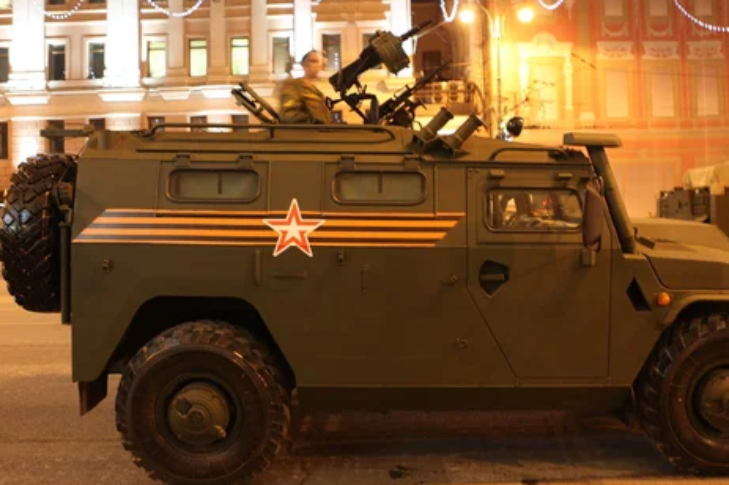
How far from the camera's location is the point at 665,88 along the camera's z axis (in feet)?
115

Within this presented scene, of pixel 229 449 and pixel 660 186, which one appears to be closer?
pixel 229 449

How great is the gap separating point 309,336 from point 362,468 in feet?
3.54

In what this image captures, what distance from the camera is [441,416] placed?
21.7 ft

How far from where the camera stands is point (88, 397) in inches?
208

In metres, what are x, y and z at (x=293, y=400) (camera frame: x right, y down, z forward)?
(-0.46, 1.03, 5.23)

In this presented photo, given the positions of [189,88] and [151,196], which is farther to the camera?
[189,88]

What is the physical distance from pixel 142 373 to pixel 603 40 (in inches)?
1321

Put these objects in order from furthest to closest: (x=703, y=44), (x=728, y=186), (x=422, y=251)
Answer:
(x=703, y=44) > (x=728, y=186) > (x=422, y=251)

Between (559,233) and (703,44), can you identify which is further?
(703,44)

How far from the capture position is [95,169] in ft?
16.5

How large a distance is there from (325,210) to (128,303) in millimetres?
1352

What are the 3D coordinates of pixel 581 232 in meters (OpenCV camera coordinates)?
(1.36, -0.06, 4.95)

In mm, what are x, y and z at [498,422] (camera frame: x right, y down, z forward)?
(1076, 1447, 6417)

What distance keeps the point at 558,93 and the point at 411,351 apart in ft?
103

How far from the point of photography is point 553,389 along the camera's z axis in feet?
16.5

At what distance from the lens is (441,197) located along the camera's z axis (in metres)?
5.01

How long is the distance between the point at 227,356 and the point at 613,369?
241cm

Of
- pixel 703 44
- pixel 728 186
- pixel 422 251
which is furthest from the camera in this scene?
pixel 703 44

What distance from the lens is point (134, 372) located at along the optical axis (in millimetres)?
4970

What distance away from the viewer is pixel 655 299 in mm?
4955

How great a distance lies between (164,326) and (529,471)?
2610 mm

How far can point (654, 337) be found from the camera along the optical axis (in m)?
4.99
